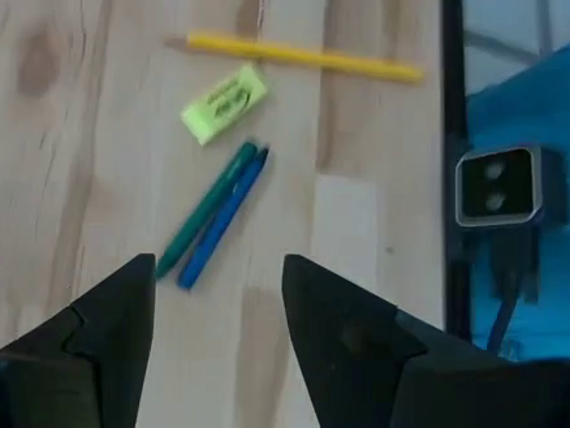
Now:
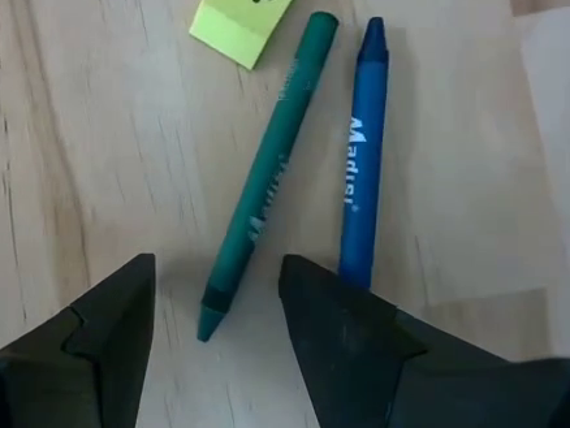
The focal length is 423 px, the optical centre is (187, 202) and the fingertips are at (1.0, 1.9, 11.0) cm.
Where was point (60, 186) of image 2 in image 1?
[85, 163]
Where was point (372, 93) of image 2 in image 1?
[250, 175]
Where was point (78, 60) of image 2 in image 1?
[118, 102]
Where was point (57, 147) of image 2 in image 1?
[91, 142]
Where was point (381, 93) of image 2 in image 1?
[254, 177]
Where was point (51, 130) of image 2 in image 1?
[90, 131]
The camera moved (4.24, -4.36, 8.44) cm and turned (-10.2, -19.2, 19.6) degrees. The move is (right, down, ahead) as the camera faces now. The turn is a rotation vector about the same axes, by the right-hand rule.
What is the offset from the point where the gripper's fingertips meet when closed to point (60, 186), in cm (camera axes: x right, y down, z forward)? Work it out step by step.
Same point in image 1: (85, 163)
Lens distortion: small
Without the rotation = (85, 163) rotated by (10.2, 19.2, -19.6) degrees = (206, 101)
Parallax in x = 206 − 60 = 146 px
Pixels from centre = 206 − 187 = 19 px
Depth = (focal length × move right − pixels from centre × move ahead) / parallax = (423 × 4.24 − 19 × 8.44) / 146 = (1793.52 − 160.36) / 146 = 1633.16 / 146 = 11.2 cm
Right of the camera = (x − centre x) × depth / focal length = (60 − 187) × 11.2 / 423 = -3.4 cm
Down from the camera = (y − centre y) × depth / focal length = (186 − 202) × 11.2 / 423 = -0.4 cm
Offset = (right, down, depth) − fingertips = (-3.4, -0.4, 11.2) − (1.0, 1.9, 11.0) = (-4.4, -2.3, 0.2) cm
Between the fingers? no
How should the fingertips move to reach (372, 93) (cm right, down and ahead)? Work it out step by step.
Same point in image 1: (250, 175)
Lens distortion: small
Without the rotation = (250, 175) rotated by (10.2, 19.2, -19.6) degrees = (382, 42)
Parallax in y = 42 − 93 = -51 px
Pixels from centre = 42 − 202 = -160 px
Depth = (focal length × move down − pixels from centre × move ahead) / parallax = (423 × (-4.36) − (-160) × 8.44) / (-51) = (-1844.28 − (-1350.4)) / (-51) = -493.88 / (-51) = 9.7 cm
Right of the camera = (x − centre x) × depth / focal length = (372 − 187) × 9.7 / 423 = 4.2 cm
Down from the camera = (y − centre y) × depth / focal length = (93 − 202) × 9.7 / 423 = -2.5 cm
Offset = (right, down, depth) − fingertips = (4.2, -2.5, 9.7) − (1.0, 1.9, 11.0) = (3.2, -4.4, -1.3) cm
Between the fingers? no
